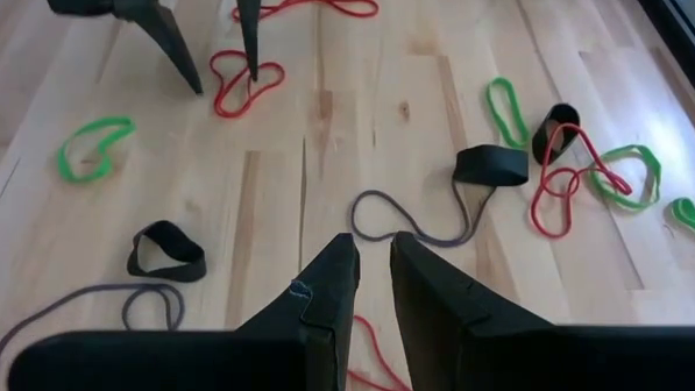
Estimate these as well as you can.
the spot at 319,307 distance to camera: 2.5 inches
more distant: the spot at 538,143 or the spot at 276,285: The spot at 538,143
Euclidean distance the spot at 675,198 to the spot at 559,207: 3.7 inches
